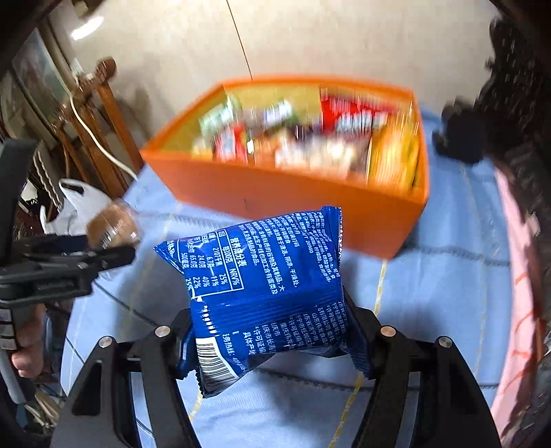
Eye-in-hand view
the surface at (142, 142) depth estimate	64.1 cm
sensor-to-crinkly dark-blue foil snack packet seen at (265, 286) distance	8.3 cm
the surface at (217, 206) behind the surface at (222, 165) (depth)	9.9 cm
